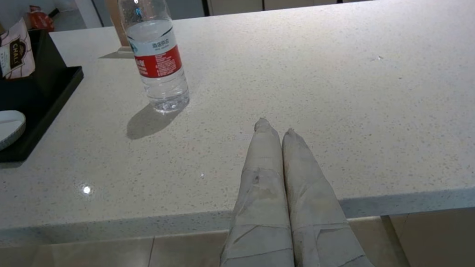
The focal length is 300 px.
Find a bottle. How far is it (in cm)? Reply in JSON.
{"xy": [157, 52], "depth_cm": 40.2}
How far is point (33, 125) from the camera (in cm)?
45.4
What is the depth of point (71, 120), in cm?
47.1
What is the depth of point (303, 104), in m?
0.453
